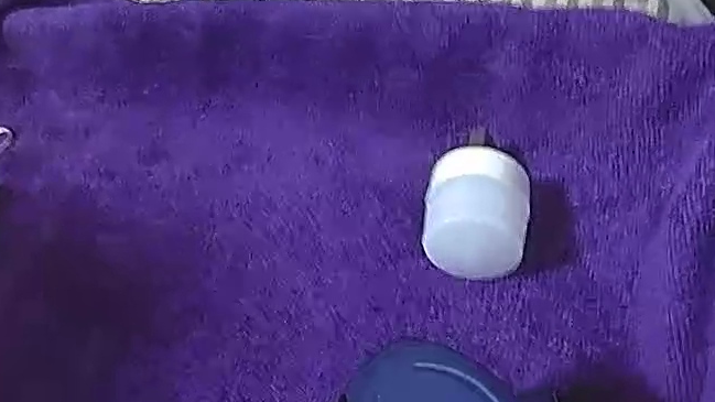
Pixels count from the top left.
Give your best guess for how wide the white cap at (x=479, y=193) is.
22 mm
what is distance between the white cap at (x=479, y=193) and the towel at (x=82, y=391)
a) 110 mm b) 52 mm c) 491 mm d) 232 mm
a)
